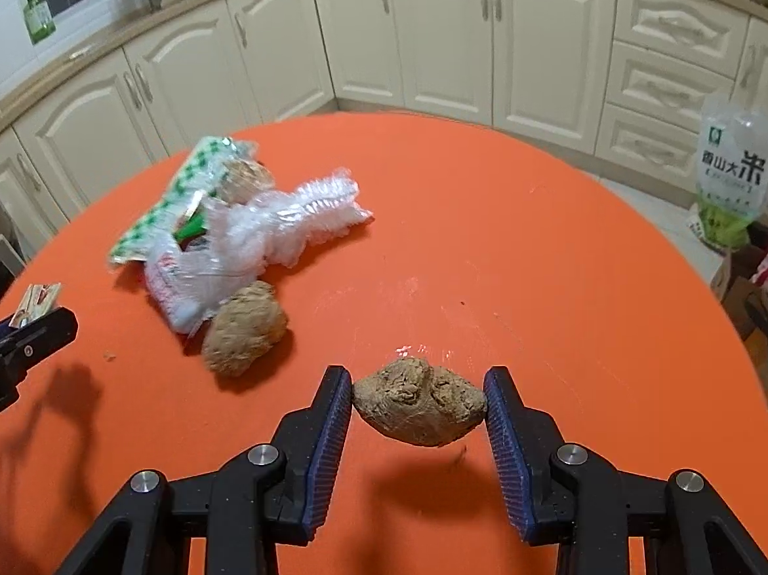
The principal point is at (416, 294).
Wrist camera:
Operator: How is the brown crumpled paper ball positioned relative to the camera? Give its x, y, z in cm, where the axes are x right, y down, z forward.
Robot: (0.1, 3.5, 11.2)
